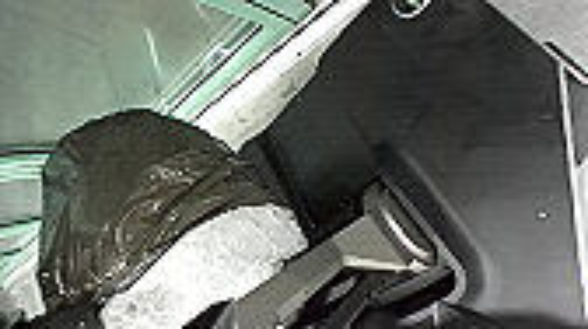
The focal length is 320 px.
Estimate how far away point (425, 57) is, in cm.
42.7
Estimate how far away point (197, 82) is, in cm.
100.3
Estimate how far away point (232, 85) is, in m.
0.97
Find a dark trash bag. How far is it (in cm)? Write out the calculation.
Pixel: (141, 176)
Edge pixels: (39, 247), (212, 140)
Span in the image = √((212 - 39)² + (247 - 140)²) = 203 px
True span ≈ 23.5 cm
Depth = focal length × true span / span in the image = 320 × 23.5 / 203 = 37.0 cm
